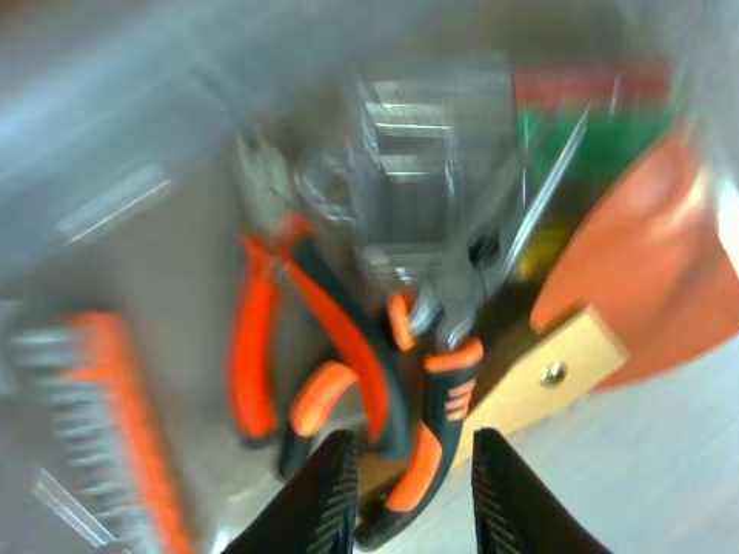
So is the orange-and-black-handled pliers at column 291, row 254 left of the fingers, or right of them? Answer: left
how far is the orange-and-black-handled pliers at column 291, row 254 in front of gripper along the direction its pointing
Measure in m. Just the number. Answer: 0.080
